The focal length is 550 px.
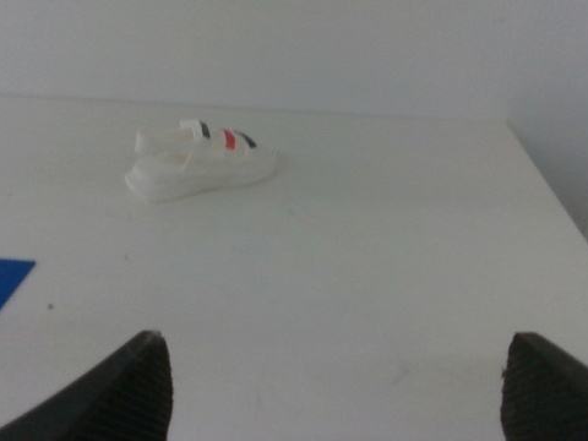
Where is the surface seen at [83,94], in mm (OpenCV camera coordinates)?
(-236, -141, 629)

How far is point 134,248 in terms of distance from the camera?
0.39 metres

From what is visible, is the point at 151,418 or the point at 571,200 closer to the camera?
the point at 151,418

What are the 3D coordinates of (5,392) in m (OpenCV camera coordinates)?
(-0.145, 0.086, 0.281)

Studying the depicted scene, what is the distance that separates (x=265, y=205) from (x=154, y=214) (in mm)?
87

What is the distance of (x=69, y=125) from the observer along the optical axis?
57.6cm

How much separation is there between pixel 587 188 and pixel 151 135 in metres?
0.52

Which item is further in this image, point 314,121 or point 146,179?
point 314,121

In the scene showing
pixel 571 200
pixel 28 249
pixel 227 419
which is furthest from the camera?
pixel 571 200

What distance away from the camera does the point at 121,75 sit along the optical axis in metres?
0.62

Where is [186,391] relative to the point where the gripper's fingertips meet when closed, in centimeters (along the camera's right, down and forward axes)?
(-6.4, 5.5, 16.7)

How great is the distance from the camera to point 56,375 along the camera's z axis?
0.29 metres

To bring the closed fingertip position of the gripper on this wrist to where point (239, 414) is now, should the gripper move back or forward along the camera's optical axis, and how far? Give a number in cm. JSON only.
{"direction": "forward", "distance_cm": 15.6}

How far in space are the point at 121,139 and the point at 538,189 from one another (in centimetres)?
39.8

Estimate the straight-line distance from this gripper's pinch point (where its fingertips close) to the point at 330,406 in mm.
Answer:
173

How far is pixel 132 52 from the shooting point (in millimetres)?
603

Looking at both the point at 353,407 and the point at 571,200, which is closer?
the point at 353,407

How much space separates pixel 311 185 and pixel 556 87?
32.5cm

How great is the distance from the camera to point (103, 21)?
58.7 cm

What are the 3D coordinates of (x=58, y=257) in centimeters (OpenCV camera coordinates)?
(-16.0, 2.5, 38.0)

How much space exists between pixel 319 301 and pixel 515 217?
200 mm

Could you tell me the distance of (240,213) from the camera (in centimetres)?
43.9

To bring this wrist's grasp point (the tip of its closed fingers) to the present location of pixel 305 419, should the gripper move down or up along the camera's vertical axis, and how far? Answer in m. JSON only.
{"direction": "down", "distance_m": 0.065}

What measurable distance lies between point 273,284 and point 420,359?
10.6 centimetres

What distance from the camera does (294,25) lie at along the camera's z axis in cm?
58.5

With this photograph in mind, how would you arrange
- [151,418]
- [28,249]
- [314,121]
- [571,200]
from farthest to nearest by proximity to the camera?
[571,200]
[314,121]
[28,249]
[151,418]

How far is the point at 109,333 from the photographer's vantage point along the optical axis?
0.32 meters
